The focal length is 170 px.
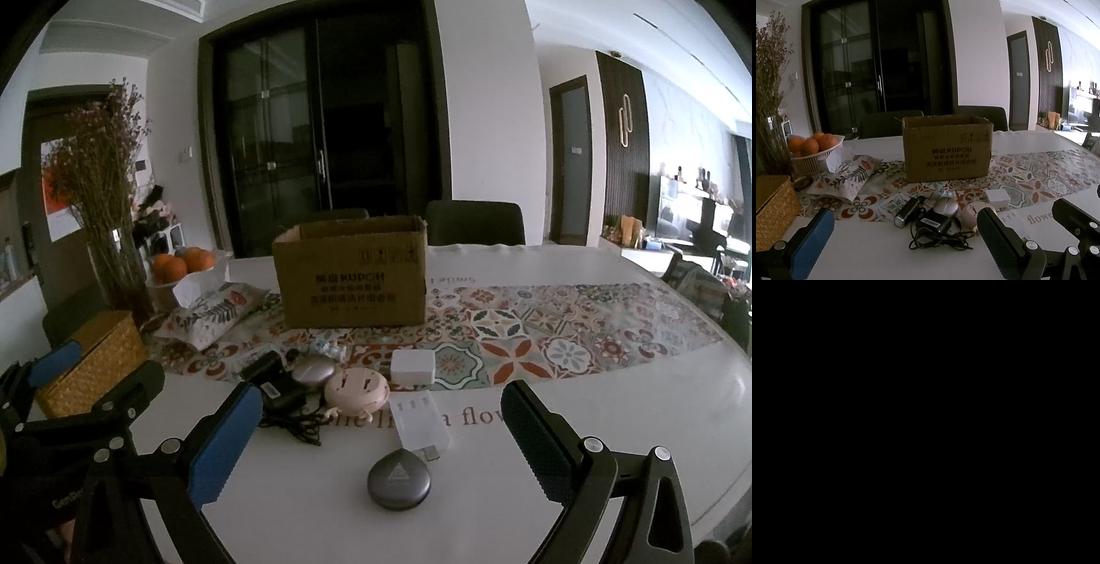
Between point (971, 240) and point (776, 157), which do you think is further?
point (776, 157)

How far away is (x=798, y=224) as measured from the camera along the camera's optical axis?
275mm

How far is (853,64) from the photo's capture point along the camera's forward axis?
155.0 cm

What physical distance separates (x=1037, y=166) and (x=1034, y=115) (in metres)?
2.739

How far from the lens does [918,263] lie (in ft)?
0.728

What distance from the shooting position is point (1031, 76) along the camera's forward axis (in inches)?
101.77

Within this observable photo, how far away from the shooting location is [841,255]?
224 millimetres

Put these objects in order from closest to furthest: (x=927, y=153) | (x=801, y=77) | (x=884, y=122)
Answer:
(x=927, y=153)
(x=884, y=122)
(x=801, y=77)

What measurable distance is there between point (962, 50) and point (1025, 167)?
1.368m

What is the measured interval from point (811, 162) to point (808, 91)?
4.712 feet

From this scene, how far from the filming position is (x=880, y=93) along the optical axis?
65.52 inches

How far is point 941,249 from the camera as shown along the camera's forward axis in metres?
0.250

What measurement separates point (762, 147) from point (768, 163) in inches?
2.14

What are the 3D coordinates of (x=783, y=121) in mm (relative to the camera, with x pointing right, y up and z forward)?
(-1558, 265, 1392)

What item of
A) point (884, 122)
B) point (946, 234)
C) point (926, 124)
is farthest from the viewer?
point (884, 122)

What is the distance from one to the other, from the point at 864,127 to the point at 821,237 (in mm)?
899

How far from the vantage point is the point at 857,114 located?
5.660 feet

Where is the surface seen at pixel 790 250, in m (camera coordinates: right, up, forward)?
(-0.061, -0.049, 0.047)

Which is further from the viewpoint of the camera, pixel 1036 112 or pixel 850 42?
pixel 1036 112

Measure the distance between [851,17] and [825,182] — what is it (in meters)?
1.822

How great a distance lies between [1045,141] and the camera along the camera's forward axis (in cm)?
74.7

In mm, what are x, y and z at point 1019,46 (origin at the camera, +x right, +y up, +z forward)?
(1917, 1952, 2825)

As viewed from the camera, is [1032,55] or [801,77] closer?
[801,77]
